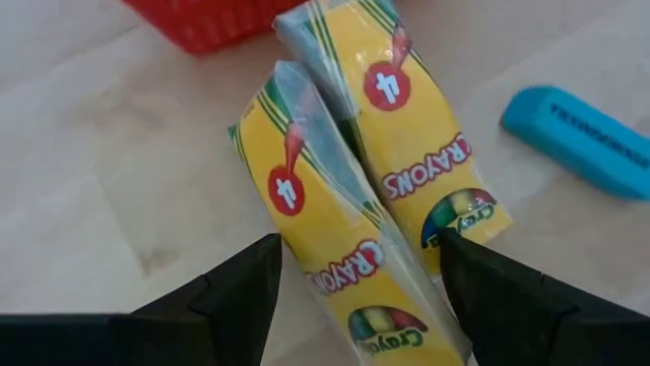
Q1. Is the blue eraser closest to the left or right edge of the photo?
A1. right

Q2. To move the red basket near (204, 24) away from the middle of the image, do I slide it right or left?
A2. left

Q3. To push the yellow crayon pack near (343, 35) toward the blue eraser, which side of the yellow crayon pack does my hand go on, left or right, from the camera's view?
A3. left

